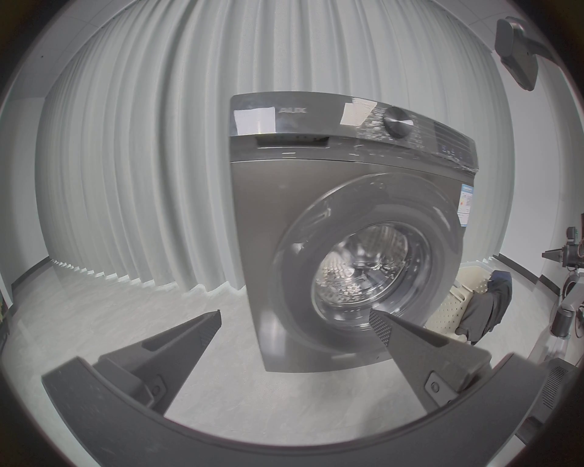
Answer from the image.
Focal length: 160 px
which is deeper pixel (388, 196) or pixel (243, 371)
Answer:
Pixel (243, 371)
which one is more distant pixel (414, 173) or pixel (331, 348)
Answer:
Pixel (331, 348)
Let me know the depth of pixel (350, 305). Answer in inches.
Answer:
Approximately 17.4 inches
Report the point-to-point distance between pixel (303, 251) and pixel (388, 196). Answer in inches.
Answer:
Approximately 7.1 inches
Camera-to-pixel (268, 217) range in inches?
Answer:
Approximately 11.2 inches
How far does pixel (303, 251) lie from the point of view of this shot in inches?
Answer:
Approximately 11.0 inches
